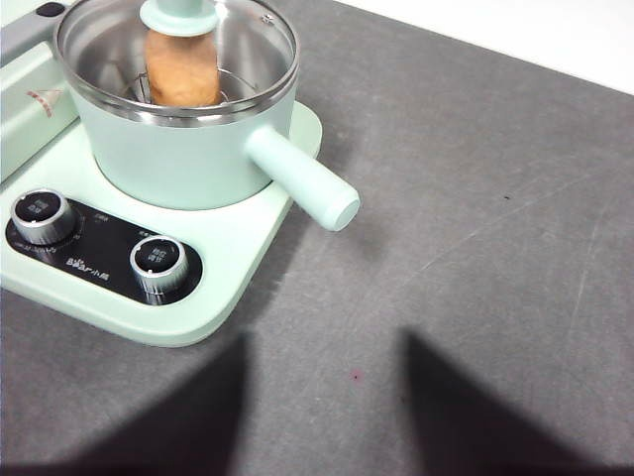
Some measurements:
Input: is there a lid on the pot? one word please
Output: yes
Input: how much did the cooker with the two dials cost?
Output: i can't tell its price from the photo.
Input: Which is more close to camera, pixel (345, 236) or pixel (307, 398)? Answer in a sentence.
Output: I'd say pixel (307, 398).
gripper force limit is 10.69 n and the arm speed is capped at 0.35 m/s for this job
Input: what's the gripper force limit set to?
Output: 10.69 n
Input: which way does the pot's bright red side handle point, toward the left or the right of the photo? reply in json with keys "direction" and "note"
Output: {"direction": "right", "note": "the side handle is pale mint green, not bright red"}
